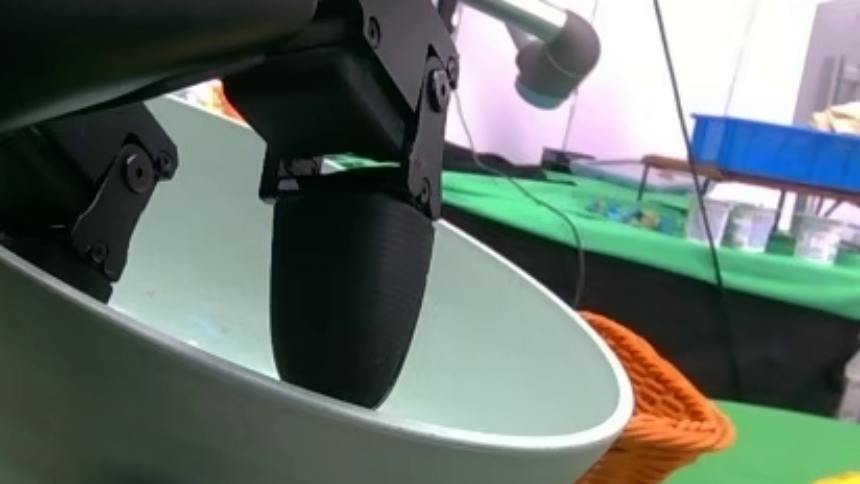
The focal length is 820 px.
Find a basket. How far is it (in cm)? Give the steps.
Location: (825, 159)
Edges: (791, 182), (800, 129)
Apparent span = sqrt((800 - 791)^2 + (182 - 129)^2) = 54 px
Real span: about 7.3 cm
Distance from the camera = focal length * real span / apparent span = 820 * 7.3 / 54 = 110.9 cm
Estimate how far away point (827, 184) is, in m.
1.112
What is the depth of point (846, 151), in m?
1.093
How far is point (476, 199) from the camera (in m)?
1.063
